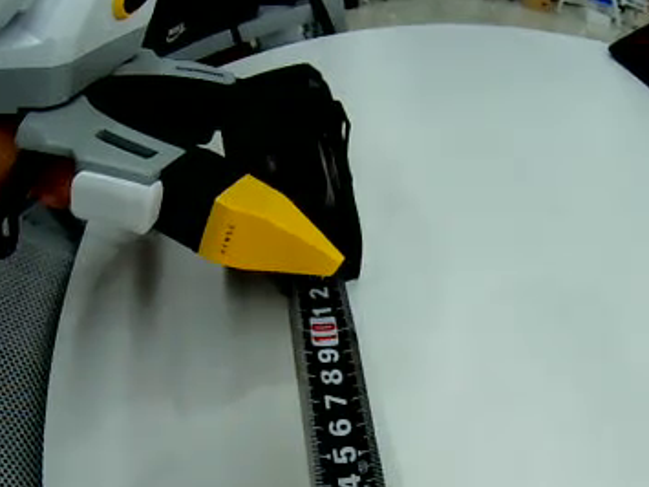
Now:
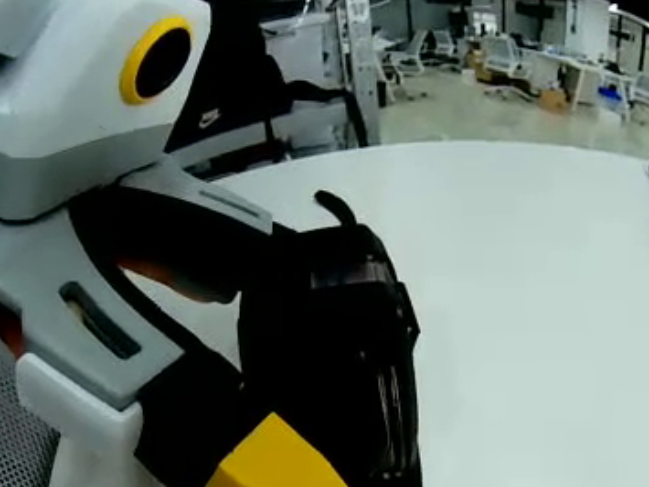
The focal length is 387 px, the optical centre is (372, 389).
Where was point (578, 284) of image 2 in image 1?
[510, 121]
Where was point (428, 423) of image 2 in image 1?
[371, 211]
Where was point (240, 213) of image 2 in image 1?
[208, 75]
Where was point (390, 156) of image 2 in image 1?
[354, 41]
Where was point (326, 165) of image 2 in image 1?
[291, 53]
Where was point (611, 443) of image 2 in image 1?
[532, 225]
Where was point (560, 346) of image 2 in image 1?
[487, 160]
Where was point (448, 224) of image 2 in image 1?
[397, 83]
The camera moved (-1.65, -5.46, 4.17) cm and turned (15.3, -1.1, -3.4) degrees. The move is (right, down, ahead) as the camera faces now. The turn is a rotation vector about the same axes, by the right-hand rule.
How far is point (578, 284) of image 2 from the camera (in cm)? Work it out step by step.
Same point in image 1: (510, 121)
Lens distortion: too large to triangulate
Depth by eye ≈ 20.6 cm
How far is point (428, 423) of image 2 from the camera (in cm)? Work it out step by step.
Same point in image 1: (371, 211)
Lens distortion: too large to triangulate
Depth by eye ≈ 16.2 cm
